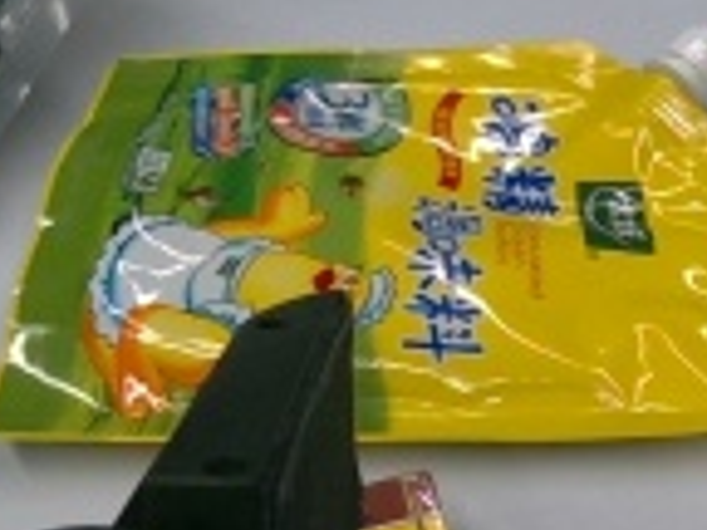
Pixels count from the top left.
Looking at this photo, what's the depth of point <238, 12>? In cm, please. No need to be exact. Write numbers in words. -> forty centimetres
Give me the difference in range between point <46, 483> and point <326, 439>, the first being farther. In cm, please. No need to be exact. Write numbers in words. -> eighteen centimetres
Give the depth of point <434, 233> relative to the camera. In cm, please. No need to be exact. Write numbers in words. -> twenty-eight centimetres
